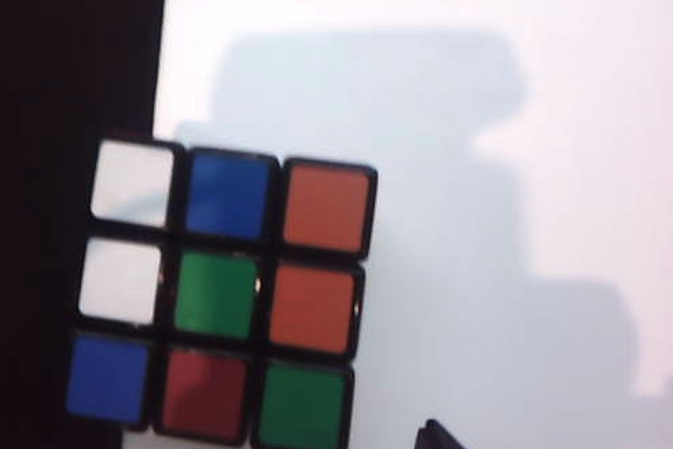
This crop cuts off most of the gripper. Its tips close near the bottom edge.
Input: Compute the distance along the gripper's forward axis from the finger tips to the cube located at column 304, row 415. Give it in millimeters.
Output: About 18 mm.
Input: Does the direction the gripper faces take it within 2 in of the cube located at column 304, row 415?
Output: Yes.
